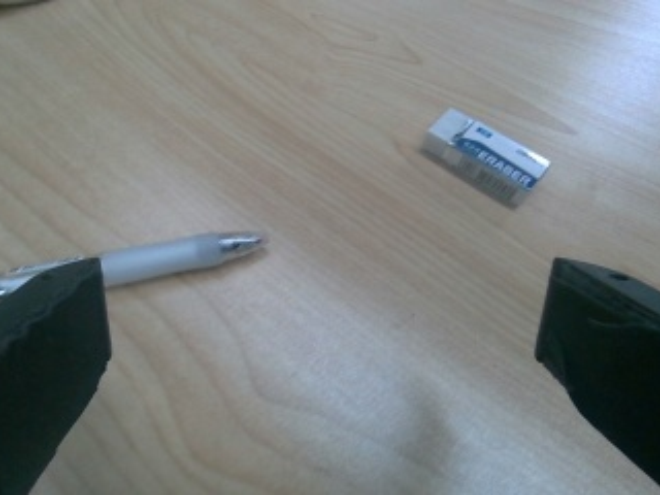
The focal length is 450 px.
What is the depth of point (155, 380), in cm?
13.7
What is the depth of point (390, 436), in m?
0.129
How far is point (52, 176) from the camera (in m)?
0.176
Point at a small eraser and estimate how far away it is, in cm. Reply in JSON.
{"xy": [487, 159], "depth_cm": 16.3}
